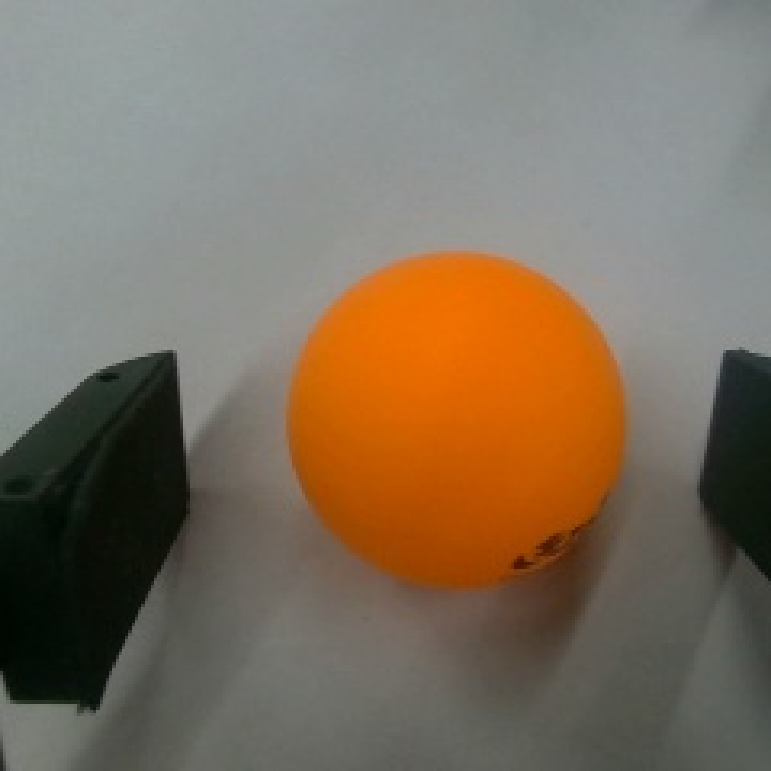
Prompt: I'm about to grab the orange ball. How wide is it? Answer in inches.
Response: 1.4 inches

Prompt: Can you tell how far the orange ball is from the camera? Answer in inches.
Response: 2.7 inches

